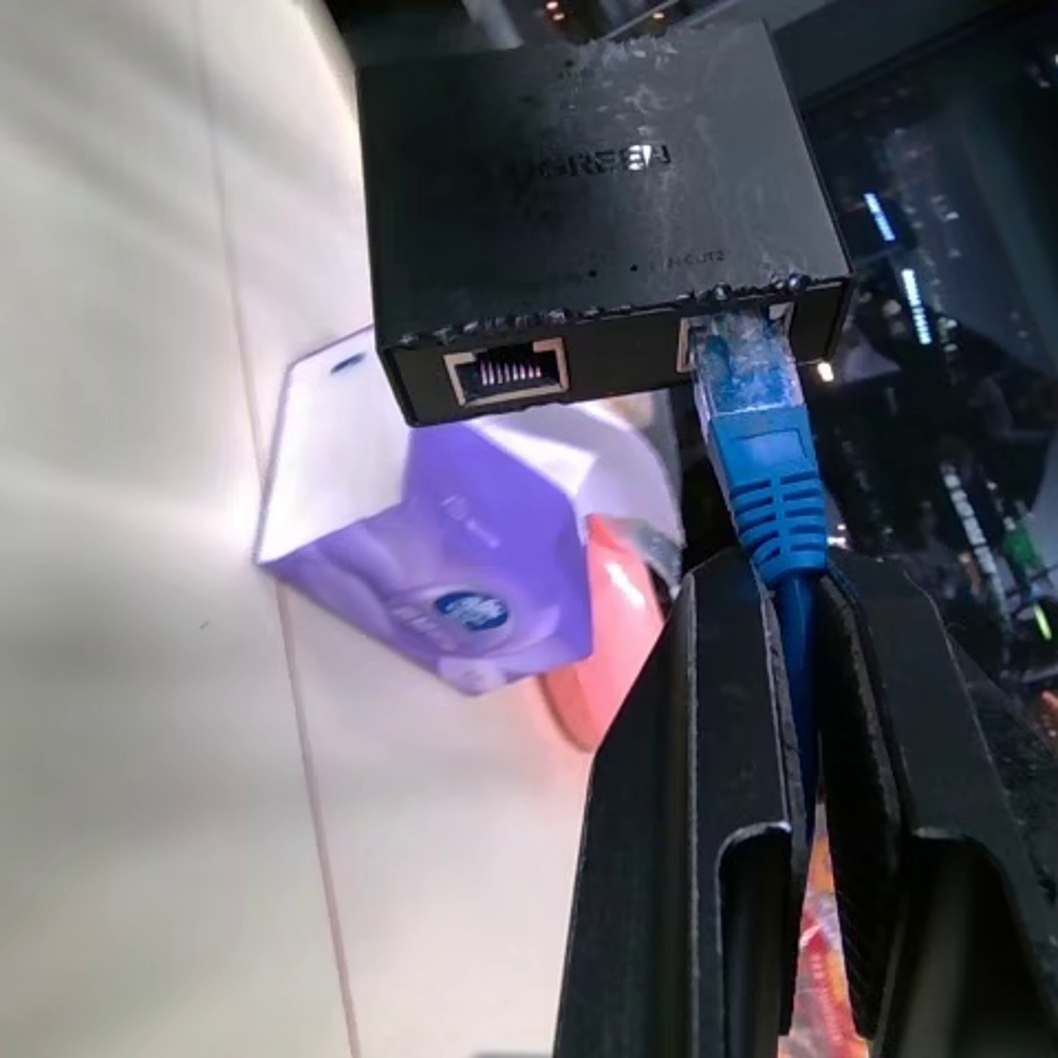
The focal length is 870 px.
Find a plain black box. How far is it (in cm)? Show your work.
Pixel: (594, 188)
Edges: (371, 250), (818, 179)
Span in pixels = √((818 − 371)² + (250 − 179)²) = 453 px
Actual span ≈ 6.0 cm
Depth = focal length × actual span / span in pixels = 870 × 6.0 / 453 = 11.5 cm
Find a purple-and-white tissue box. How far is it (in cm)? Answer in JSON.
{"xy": [439, 552], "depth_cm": 30.5}
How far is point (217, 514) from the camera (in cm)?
29.2
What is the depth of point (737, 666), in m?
0.073
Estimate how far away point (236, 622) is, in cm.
27.9
